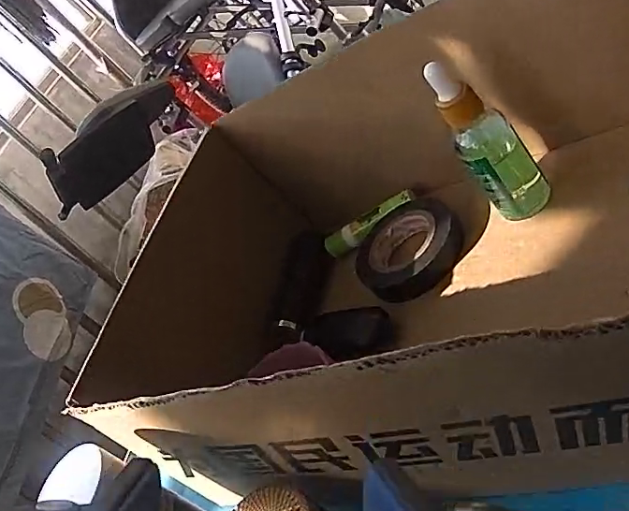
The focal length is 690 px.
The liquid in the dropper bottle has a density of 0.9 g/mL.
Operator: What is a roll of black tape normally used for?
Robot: It is used for wrapping, sealing or insulating things such as wires.
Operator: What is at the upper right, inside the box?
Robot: A green dropper bottle.
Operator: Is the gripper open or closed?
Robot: It looks open.
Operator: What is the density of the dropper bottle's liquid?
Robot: 0.9 g/mL
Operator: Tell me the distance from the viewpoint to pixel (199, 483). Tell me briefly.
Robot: Pixel (199, 483) sits about 0.357 m away.
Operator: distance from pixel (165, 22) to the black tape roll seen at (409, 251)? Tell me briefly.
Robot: I'd say 1.241 m.
